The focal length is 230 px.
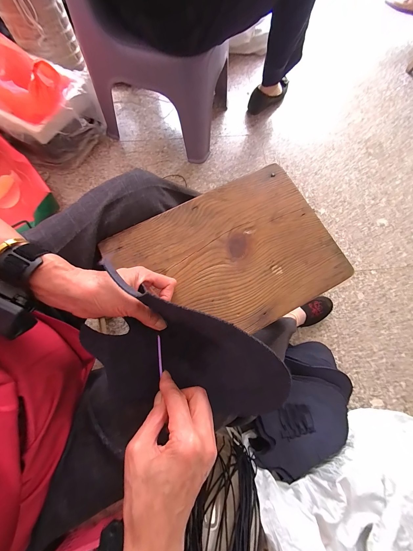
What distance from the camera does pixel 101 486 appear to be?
296 millimetres

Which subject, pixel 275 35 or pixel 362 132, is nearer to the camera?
pixel 275 35

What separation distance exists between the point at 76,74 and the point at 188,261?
83.0 centimetres

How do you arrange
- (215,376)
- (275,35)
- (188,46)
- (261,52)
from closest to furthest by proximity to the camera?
(215,376) → (188,46) → (275,35) → (261,52)

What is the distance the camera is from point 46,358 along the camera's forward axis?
0.291m

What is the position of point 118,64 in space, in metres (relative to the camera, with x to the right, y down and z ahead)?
(-0.244, -0.584, 0.630)

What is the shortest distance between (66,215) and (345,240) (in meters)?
0.864

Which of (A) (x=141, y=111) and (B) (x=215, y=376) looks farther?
(A) (x=141, y=111)

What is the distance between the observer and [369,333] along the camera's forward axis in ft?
2.445

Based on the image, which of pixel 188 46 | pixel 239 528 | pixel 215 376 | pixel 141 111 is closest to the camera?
pixel 215 376

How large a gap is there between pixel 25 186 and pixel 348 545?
3.964 feet

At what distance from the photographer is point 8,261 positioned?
227 millimetres

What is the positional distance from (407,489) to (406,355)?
1.332 ft

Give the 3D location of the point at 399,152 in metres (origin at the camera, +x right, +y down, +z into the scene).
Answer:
(0.789, -0.505, 0.935)

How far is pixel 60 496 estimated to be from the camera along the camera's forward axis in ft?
0.914

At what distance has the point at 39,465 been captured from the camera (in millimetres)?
261

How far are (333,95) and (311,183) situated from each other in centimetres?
50.9

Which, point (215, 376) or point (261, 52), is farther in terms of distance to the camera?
point (261, 52)

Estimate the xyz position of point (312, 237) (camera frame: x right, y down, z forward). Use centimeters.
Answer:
(17.1, -6.2, 36.7)

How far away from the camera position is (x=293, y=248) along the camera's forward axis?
0.363 m

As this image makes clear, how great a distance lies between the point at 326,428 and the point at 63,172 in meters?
1.142

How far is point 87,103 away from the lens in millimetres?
757

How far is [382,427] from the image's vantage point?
0.628m
